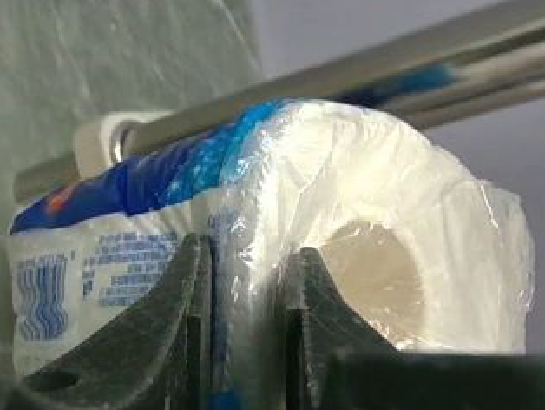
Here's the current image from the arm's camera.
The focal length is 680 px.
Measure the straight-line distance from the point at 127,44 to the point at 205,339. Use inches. Around 13.1 inches.
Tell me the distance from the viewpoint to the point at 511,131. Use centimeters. 45.0 centimeters, roughly.
